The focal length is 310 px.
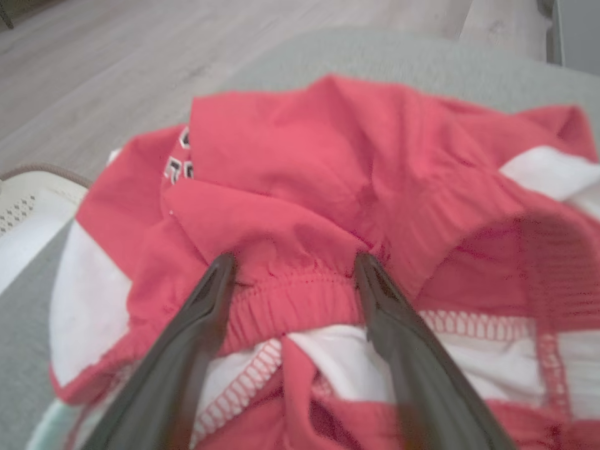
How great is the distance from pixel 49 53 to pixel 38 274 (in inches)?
48.93

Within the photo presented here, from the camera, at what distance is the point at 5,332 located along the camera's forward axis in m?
0.11

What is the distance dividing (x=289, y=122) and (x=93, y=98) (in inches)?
37.70

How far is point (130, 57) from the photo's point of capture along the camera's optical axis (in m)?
0.95

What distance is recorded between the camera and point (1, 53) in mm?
968

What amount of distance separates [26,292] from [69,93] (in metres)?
0.98

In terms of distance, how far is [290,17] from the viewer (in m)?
1.13

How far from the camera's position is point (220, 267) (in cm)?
9.0

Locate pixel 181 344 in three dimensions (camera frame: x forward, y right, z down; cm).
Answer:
(6.8, -2.7, 2.7)

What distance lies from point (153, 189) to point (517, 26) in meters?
1.54

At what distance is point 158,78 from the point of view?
89.1cm

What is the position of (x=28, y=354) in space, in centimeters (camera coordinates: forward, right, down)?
(10.7, -10.3, 4.9)

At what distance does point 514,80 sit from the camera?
21.2cm

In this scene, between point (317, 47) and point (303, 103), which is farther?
point (317, 47)

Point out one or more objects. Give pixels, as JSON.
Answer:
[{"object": "garment", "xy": [344, 188]}]

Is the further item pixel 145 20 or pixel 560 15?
pixel 145 20

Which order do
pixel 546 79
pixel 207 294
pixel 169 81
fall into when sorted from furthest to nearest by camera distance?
1. pixel 169 81
2. pixel 546 79
3. pixel 207 294

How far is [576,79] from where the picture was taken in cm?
21.9
